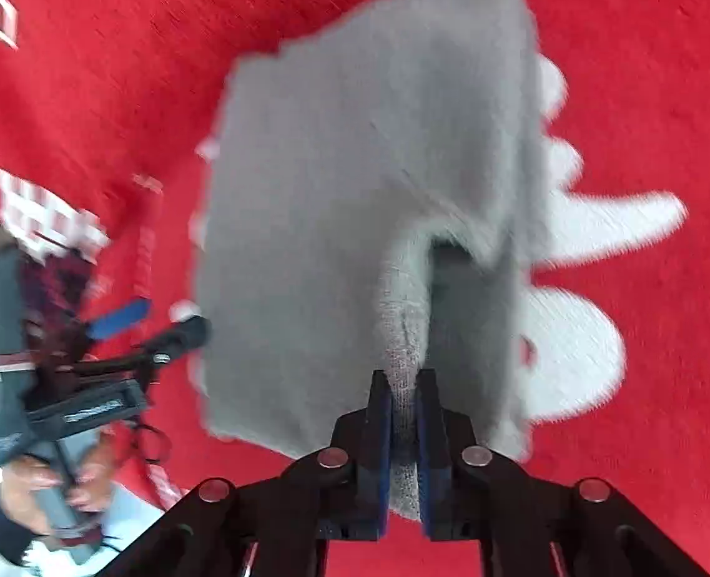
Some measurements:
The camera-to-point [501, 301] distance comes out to 15.4 cm.
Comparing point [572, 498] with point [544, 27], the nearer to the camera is point [572, 498].
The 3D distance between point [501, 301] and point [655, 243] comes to 7.3 cm.
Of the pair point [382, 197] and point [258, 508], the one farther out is point [382, 197].
